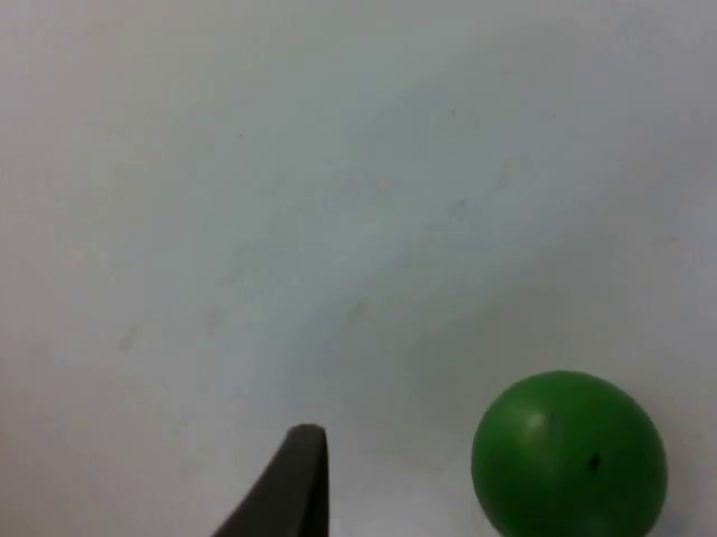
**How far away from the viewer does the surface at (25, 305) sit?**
~19.7 cm

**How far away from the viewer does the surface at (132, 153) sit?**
~20.8 cm

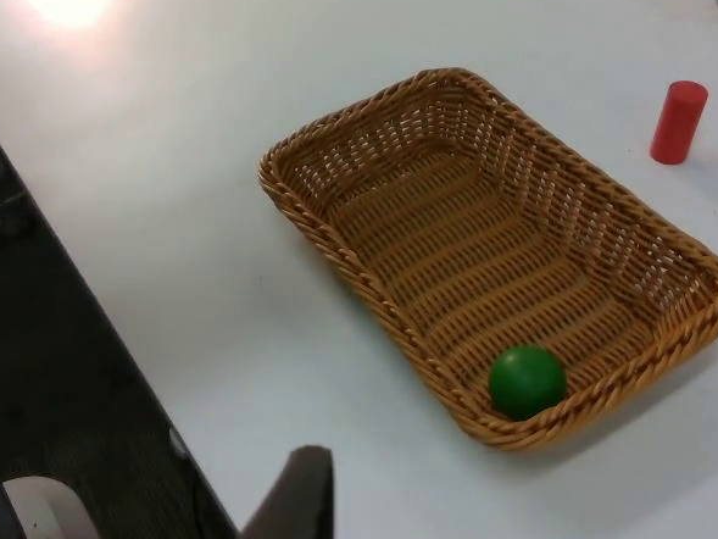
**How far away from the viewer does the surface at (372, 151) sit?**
~58.3 cm

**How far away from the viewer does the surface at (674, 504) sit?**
~40.7 cm

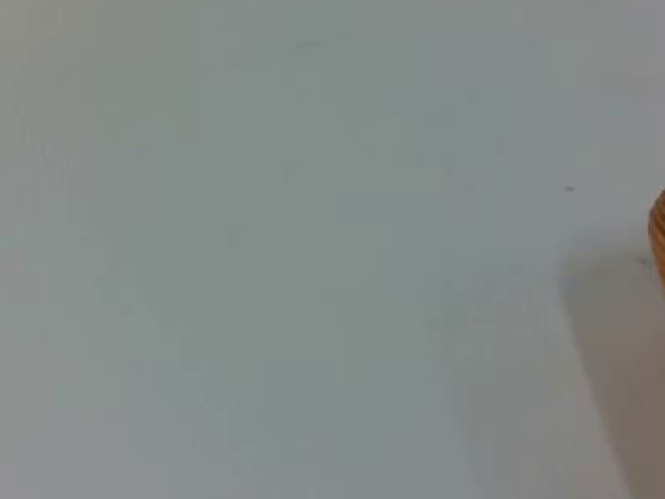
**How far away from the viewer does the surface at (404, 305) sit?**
~52.3 cm

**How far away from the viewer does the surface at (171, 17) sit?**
~70.1 cm

